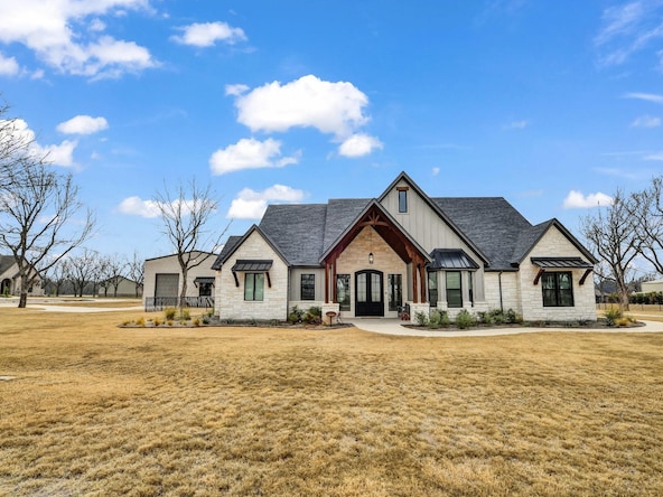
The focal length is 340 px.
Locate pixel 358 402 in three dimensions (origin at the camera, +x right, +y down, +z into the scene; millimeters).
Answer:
(483, 2712, 5963)

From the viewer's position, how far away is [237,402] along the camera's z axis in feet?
19.4

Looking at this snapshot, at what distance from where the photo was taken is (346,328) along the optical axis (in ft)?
52.8

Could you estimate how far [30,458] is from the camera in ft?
13.2

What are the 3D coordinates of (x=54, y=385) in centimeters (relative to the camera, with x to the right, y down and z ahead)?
(-549, 272, 674)

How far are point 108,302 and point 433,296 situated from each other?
4619 centimetres

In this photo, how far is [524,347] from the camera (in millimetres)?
11024

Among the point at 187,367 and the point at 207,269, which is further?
the point at 207,269

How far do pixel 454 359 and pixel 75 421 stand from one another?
826 centimetres

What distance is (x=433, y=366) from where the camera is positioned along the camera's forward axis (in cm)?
847

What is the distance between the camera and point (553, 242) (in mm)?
18573

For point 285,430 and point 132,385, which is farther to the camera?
point 132,385

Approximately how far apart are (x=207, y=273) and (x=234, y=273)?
2415cm

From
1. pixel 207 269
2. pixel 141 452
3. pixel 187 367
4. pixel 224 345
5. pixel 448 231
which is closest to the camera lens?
pixel 141 452

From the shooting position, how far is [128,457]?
3987 mm

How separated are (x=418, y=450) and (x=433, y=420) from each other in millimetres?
1088

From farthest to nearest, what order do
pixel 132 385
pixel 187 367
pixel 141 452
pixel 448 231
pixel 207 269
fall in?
pixel 207 269 > pixel 448 231 > pixel 187 367 > pixel 132 385 > pixel 141 452

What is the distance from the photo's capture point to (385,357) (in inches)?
372

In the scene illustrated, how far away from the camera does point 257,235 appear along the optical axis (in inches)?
773

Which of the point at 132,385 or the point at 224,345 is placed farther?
the point at 224,345

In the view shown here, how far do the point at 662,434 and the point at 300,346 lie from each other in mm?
8644

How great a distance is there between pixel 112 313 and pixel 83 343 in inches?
673

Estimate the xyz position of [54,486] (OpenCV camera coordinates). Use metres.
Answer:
(-2.81, 2.41, 3.44)
